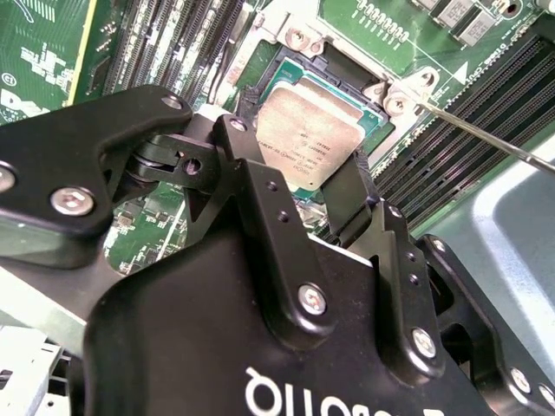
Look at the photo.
Q1. Find the distance between the cpu at (309, 138) and the camera. Reply in plain English.
A1. It's about 14.0 cm away.

Q2. Check: the point at (323, 113) nearer than 30 cm to camera?
A2. yes

Q3. Camera distance of the point at (312, 266)? Reply in plain English.
A3. It's about 7.6 cm away.

Q4. Depth check: which is nearer the camera, the point at (236, 210) or the point at (91, 237)? Reply in plain English.
A4. Looks like the point at (91, 237).

Q5. Looking at this photo, what's the depth of the point at (373, 34)? Reply in plain English.
A5. It's 12.1 cm away.

Q6. i need the depth for the point at (176, 168)
Reply in plain English.
A6. Its depth is about 11.2 cm.

Q7. From the camera, how far is the point at (527, 384)? Reply in plain English.
A7. I'd say 8.5 cm.

